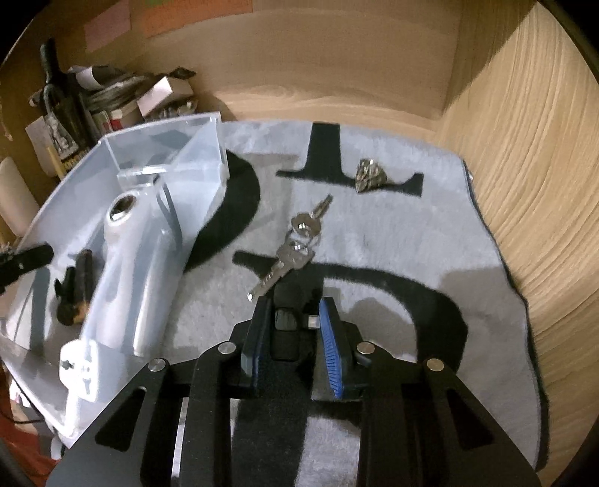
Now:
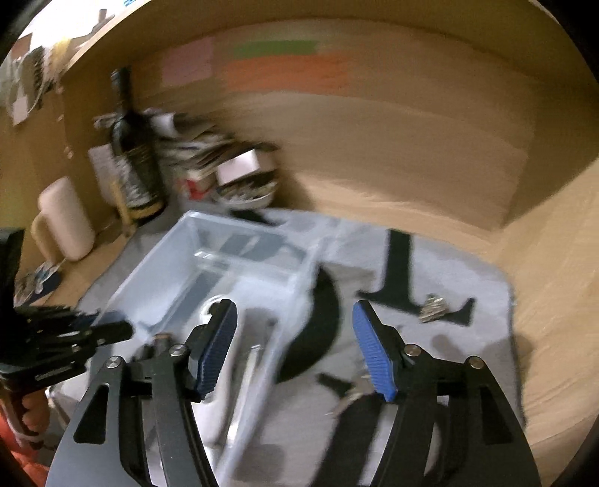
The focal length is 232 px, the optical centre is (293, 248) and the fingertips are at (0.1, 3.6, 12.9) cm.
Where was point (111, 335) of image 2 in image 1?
[32, 259]
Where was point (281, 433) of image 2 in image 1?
[194, 329]
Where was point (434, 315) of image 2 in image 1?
[372, 180]
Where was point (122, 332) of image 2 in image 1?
[43, 255]
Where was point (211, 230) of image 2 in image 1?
[126, 146]
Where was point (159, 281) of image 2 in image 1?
[83, 208]
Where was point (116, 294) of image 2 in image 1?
[35, 220]
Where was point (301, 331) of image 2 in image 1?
[213, 216]
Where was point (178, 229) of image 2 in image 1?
[94, 152]
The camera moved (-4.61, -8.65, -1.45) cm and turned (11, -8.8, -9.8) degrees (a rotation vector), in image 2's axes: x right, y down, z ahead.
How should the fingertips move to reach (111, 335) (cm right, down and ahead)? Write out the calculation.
Same point in image 1: (32, 259)
Lens distortion: too large to triangulate
Depth ≈ 13.8 cm
Right of the camera ≈ -15.2 cm
Down from the camera ≈ 7.3 cm
Offset = (right, down, depth) − fingertips = (-15.2, 7.3, 13.8) − (0.1, 3.6, 12.9) = (-15.3, 3.7, 0.9) cm
Between the fingers? no
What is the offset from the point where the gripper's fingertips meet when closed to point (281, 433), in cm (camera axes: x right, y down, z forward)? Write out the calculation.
Same point in image 1: (194, 329)
Lens distortion: too large to triangulate
Depth ≈ 15.1 cm
Right of the camera ≈ -1.0 cm
Down from the camera ≈ 15.8 cm
Offset = (right, down, depth) − fingertips = (-1.0, 15.8, 15.1) − (0.1, 3.6, 12.9) = (-1.1, 12.2, 2.2) cm
Between the fingers? no
